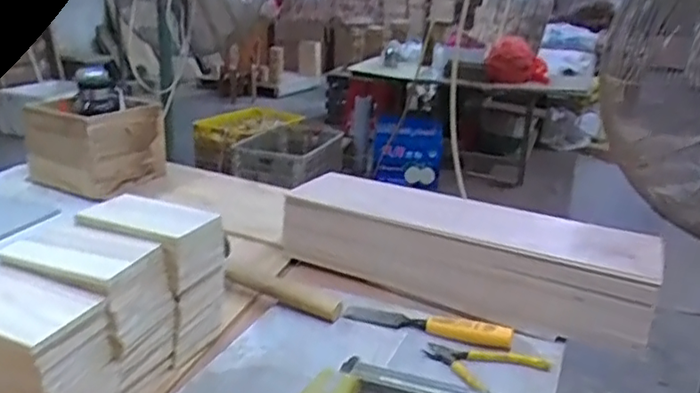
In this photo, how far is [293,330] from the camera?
33.05 inches

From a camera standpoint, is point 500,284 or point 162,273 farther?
point 500,284

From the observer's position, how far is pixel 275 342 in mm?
812

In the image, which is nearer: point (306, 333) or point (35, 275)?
point (35, 275)

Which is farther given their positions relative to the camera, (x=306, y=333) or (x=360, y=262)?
(x=360, y=262)

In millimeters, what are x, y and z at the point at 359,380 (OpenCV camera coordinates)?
(10, 202, 674)

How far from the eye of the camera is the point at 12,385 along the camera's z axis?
1.863 feet

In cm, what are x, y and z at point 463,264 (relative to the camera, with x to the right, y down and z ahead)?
(16.1, 9.6, 86.8)

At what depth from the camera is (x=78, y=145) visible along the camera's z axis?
121.3 cm

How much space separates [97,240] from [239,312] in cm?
25.8

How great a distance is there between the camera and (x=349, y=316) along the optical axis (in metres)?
0.864

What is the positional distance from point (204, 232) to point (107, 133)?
61.4 centimetres

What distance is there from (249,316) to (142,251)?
0.886ft

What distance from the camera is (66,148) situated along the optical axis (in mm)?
1242

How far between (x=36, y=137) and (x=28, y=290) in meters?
0.778

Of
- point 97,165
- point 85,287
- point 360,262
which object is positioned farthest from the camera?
point 97,165

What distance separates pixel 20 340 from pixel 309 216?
513 mm

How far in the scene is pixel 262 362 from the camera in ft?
2.523

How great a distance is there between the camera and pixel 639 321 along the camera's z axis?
0.781m

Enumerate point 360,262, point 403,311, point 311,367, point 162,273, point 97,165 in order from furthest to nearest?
point 97,165
point 360,262
point 403,311
point 311,367
point 162,273

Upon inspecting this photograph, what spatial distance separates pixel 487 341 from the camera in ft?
2.616

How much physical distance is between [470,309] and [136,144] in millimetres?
805

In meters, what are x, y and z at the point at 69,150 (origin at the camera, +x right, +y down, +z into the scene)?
(-0.565, -0.093, 1.236)
